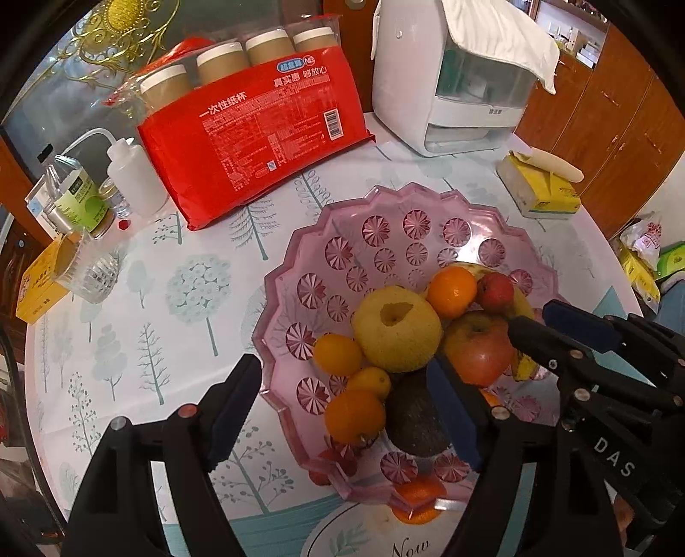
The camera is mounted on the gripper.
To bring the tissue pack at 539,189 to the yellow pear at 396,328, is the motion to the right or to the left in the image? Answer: left
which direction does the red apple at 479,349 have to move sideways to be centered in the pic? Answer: left
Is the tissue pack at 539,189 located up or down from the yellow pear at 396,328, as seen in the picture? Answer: up
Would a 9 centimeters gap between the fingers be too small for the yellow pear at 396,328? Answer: no
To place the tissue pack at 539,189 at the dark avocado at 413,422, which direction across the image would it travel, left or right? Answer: left
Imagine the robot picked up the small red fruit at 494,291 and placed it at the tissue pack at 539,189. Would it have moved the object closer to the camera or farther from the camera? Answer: farther
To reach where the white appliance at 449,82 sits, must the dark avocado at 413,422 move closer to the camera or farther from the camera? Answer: farther
